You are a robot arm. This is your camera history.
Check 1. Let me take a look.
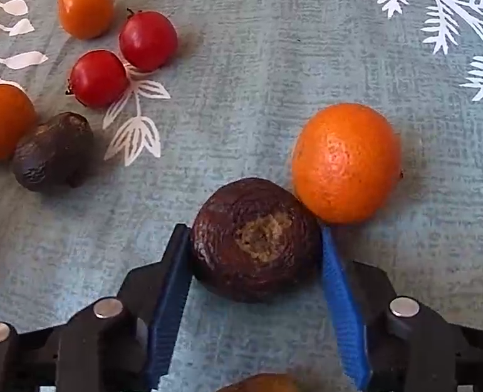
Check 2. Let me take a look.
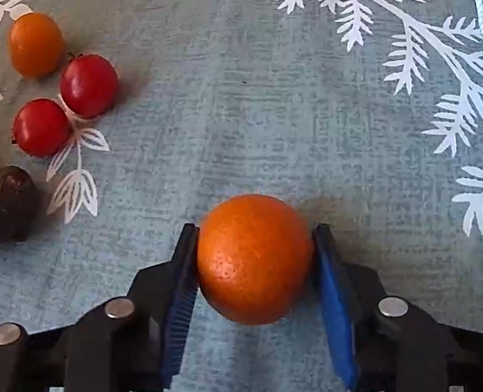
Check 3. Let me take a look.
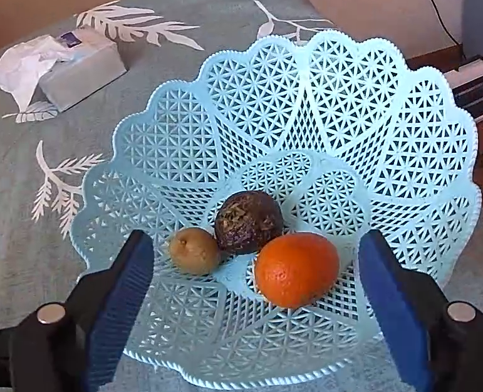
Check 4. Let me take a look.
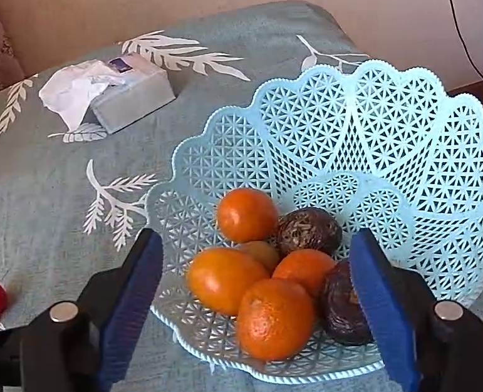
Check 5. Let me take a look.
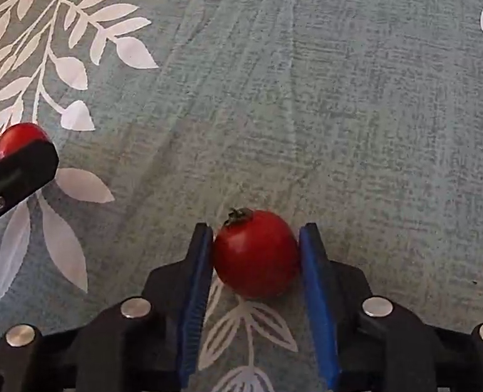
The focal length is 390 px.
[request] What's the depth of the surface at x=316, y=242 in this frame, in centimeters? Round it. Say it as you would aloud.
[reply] eleven centimetres
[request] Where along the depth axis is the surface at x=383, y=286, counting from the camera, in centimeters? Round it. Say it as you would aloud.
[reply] thirteen centimetres
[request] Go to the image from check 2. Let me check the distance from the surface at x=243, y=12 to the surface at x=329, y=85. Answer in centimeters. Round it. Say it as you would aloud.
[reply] seven centimetres
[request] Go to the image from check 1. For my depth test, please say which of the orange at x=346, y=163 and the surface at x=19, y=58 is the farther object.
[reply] the surface at x=19, y=58
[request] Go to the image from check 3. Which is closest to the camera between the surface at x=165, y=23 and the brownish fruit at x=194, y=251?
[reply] the brownish fruit at x=194, y=251
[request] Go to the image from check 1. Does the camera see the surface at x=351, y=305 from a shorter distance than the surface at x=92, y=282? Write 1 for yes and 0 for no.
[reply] 1
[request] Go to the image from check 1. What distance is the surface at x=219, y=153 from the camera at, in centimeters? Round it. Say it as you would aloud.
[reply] fifteen centimetres
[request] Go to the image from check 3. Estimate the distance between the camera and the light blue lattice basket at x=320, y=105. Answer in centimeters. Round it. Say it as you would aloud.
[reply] twenty-five centimetres
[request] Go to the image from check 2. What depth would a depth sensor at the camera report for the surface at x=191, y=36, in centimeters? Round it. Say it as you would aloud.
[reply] nineteen centimetres
